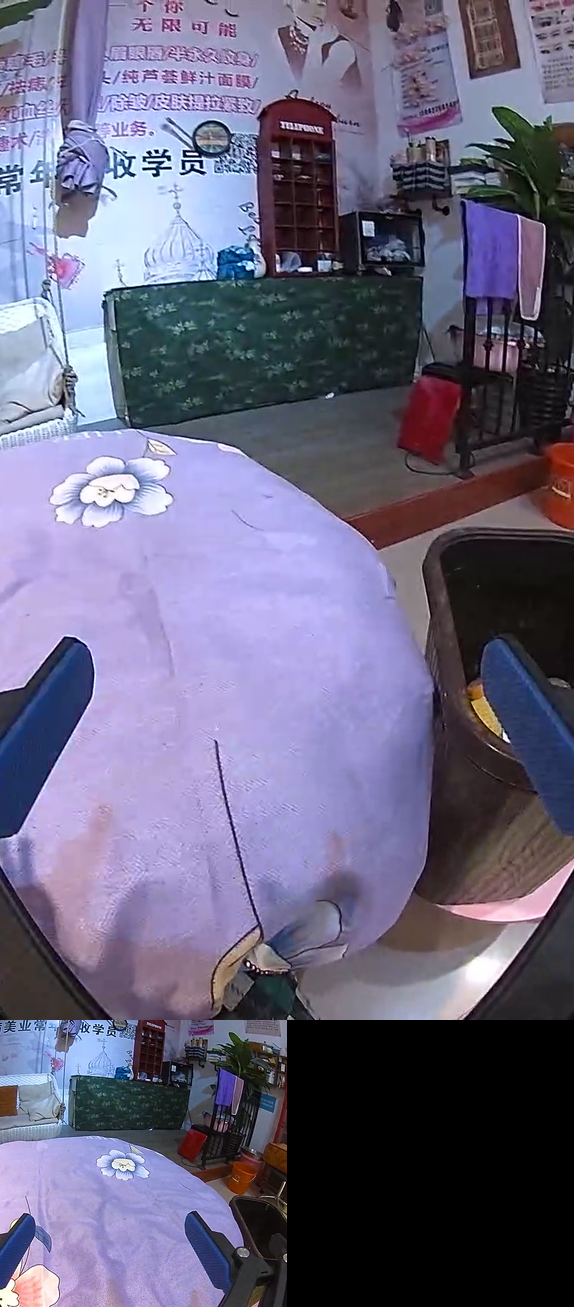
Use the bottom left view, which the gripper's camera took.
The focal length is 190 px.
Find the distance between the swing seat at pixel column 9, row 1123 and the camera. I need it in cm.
Maybe 120.9 centimeters.
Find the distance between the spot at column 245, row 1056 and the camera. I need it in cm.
Maybe 172.5 centimeters.
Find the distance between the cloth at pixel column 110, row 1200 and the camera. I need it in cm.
Maybe 36.1 centimeters.
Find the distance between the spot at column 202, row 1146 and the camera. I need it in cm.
Maybe 183.2 centimeters.
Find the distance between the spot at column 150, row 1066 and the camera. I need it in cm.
Maybe 277.6 centimeters.
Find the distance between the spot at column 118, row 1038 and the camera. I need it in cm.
Maybe 239.9 centimeters.
